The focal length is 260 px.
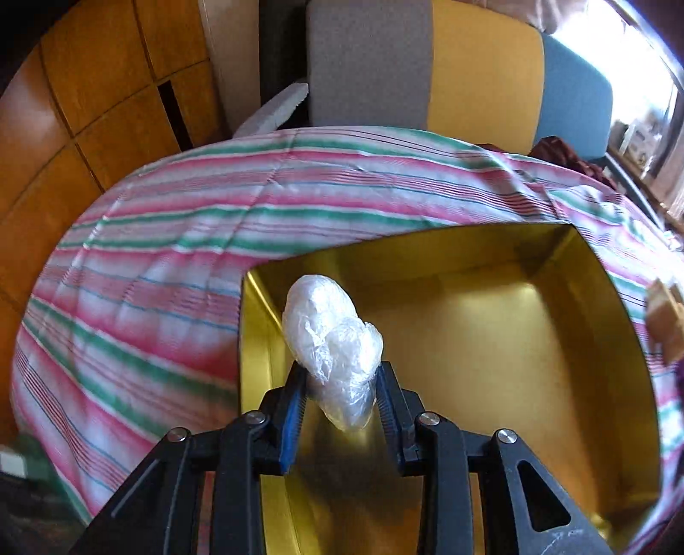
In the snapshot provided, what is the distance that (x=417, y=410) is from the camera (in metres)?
0.080

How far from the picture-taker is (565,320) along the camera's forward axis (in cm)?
16.8

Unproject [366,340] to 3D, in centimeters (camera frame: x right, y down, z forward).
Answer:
(1.1, 1.8, 10.9)

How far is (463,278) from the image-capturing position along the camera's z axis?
0.195 metres

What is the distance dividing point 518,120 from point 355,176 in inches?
29.33

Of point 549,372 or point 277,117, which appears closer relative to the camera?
point 549,372

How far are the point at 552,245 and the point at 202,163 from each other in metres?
0.459

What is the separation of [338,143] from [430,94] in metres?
0.555

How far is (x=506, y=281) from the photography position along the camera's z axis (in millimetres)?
191

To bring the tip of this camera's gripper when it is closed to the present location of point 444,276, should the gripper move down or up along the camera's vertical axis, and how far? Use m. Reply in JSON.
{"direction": "up", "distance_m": 0.052}

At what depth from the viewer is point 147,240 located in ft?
0.826

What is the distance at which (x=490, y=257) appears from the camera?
0.187 m

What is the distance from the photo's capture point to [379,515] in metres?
0.115

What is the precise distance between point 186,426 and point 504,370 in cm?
23.1

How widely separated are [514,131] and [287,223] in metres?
0.834

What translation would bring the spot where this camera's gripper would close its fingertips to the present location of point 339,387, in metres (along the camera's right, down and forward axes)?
(0.000, 0.000, -0.031)

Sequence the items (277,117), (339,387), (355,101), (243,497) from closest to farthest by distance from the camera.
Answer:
(243,497) < (339,387) < (277,117) < (355,101)

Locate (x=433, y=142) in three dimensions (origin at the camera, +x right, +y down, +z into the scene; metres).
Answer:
(0.128, -0.215, 0.299)

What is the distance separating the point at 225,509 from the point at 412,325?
0.161 meters

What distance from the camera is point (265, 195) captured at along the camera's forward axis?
0.267m

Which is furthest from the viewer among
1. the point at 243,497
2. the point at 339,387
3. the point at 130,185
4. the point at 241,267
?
the point at 130,185

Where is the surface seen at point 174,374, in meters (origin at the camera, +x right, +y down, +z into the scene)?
(-0.130, 0.059, 0.169)

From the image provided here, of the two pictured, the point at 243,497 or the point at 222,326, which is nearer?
the point at 243,497

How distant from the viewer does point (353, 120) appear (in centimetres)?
68.8

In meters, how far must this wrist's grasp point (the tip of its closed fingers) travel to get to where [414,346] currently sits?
0.064

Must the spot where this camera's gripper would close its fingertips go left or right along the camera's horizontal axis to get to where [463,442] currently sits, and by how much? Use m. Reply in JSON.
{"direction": "right", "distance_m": 0.035}

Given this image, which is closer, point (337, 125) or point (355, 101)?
point (355, 101)
